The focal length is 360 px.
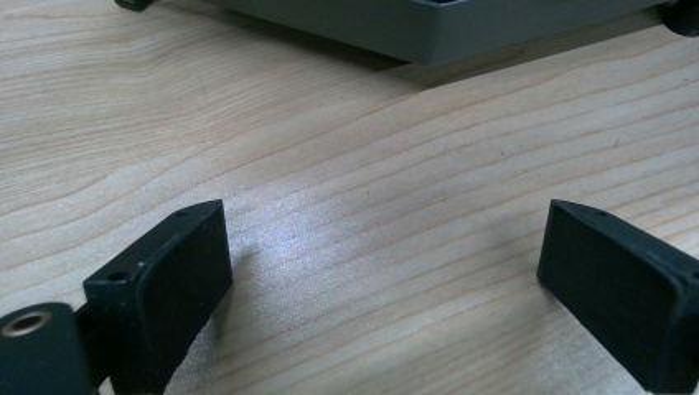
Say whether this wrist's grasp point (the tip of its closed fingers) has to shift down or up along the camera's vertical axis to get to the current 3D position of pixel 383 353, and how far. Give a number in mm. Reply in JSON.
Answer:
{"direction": "down", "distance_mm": 35}

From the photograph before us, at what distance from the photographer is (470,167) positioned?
12.3 centimetres

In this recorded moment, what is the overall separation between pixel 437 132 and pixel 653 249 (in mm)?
73

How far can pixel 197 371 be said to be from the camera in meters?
0.088

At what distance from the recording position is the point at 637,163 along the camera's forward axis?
0.127 meters

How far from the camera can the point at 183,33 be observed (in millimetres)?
134

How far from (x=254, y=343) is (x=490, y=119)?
10.8cm

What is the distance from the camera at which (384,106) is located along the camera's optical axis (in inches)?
5.06

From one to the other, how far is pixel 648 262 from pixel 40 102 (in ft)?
0.560

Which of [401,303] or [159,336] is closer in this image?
[159,336]

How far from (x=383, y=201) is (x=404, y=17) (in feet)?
0.181

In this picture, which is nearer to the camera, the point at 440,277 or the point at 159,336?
the point at 159,336

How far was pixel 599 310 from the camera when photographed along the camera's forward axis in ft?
0.242

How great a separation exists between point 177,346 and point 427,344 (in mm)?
65

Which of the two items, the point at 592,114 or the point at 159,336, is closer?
the point at 159,336

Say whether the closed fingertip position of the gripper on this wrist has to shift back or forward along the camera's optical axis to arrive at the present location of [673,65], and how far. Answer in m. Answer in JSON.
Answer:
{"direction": "forward", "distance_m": 0.031}

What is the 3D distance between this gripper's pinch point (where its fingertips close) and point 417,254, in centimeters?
1.5

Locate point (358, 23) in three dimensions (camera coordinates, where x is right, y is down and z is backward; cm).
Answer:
(0.3, -5.4, -11.0)

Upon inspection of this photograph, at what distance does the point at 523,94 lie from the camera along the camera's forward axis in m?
0.134

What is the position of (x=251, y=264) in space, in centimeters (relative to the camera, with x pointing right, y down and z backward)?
(-2.9, 1.9, -10.4)

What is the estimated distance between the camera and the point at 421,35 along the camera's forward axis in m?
0.104

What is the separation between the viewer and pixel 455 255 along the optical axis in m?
0.111

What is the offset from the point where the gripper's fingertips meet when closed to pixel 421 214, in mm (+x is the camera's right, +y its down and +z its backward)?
(13, -2, -1)

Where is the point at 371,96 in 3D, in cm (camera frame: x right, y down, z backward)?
(0.8, -3.7, -13.0)

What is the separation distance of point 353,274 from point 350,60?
80mm
